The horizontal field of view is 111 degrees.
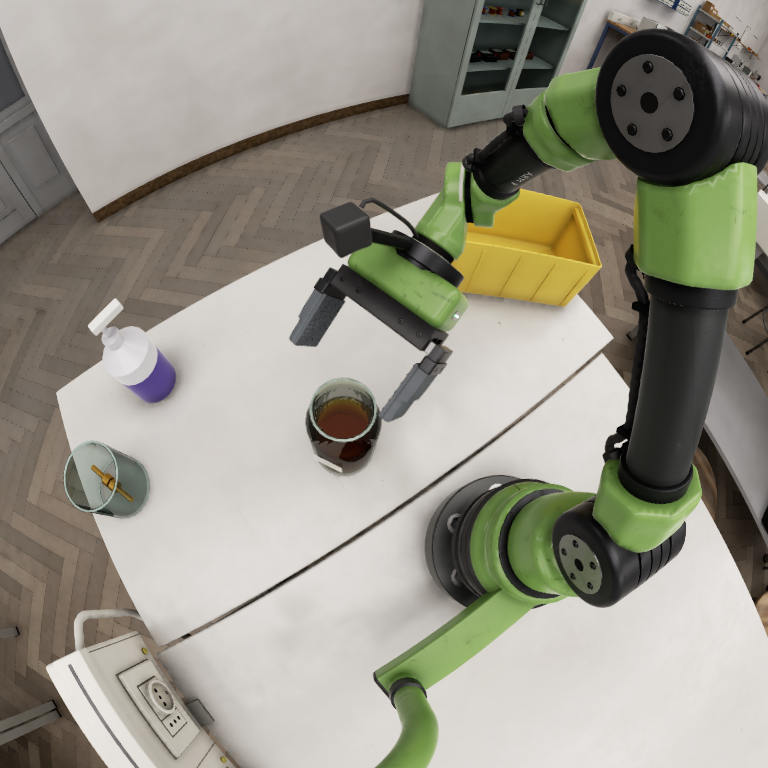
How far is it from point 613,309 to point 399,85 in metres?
2.055

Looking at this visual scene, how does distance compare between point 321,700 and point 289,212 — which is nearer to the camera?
point 321,700

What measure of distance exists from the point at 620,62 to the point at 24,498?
2083mm

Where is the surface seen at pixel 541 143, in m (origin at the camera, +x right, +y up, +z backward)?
(0.084, 0.128, -0.173)

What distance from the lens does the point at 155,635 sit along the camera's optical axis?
39.3cm

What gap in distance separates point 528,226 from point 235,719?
0.909 meters

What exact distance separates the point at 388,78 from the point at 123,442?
272.5 cm

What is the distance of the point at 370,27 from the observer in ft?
5.534

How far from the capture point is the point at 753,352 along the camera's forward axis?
6.133 feet

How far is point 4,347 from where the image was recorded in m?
1.419

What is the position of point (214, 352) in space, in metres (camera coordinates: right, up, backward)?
(-0.253, 0.047, -0.555)

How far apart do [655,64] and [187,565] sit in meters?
0.611

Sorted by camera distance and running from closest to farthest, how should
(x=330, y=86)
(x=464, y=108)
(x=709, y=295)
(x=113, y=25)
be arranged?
(x=709, y=295) → (x=113, y=25) → (x=330, y=86) → (x=464, y=108)

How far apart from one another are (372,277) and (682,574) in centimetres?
67.3

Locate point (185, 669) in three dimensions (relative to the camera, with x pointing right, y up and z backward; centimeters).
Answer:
(-26.1, -37.6, -38.1)

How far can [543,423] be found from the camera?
0.559 m

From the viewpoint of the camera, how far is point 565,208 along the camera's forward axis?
1.974 feet

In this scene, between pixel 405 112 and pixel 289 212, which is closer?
pixel 289 212

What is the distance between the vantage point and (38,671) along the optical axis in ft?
2.929

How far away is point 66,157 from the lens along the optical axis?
131.2 cm

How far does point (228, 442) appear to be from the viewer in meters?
0.507

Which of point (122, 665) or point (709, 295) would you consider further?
point (122, 665)

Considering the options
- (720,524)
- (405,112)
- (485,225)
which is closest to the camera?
(485,225)
